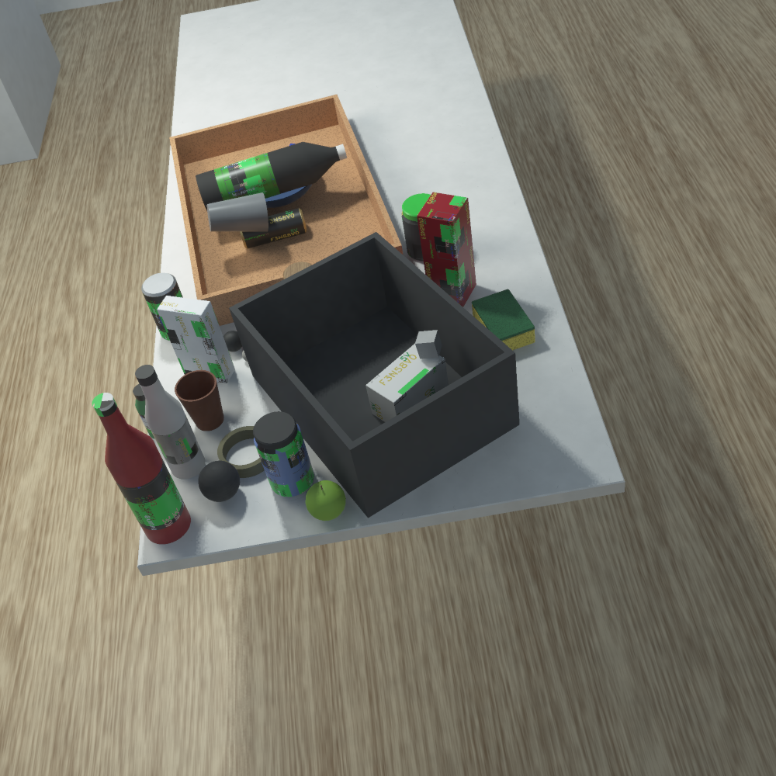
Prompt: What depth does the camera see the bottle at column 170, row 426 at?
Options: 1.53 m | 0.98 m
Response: 1.53 m

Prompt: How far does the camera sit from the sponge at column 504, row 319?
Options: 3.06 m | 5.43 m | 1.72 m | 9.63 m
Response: 1.72 m

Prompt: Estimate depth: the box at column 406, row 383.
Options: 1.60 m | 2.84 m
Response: 1.60 m

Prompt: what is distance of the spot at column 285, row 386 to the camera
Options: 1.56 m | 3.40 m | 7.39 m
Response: 1.56 m

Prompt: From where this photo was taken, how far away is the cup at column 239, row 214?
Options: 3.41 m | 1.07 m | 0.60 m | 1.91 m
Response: 1.91 m

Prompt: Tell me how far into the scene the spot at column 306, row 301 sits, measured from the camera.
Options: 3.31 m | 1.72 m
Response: 1.72 m

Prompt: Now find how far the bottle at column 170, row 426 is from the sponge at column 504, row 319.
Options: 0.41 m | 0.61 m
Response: 0.61 m

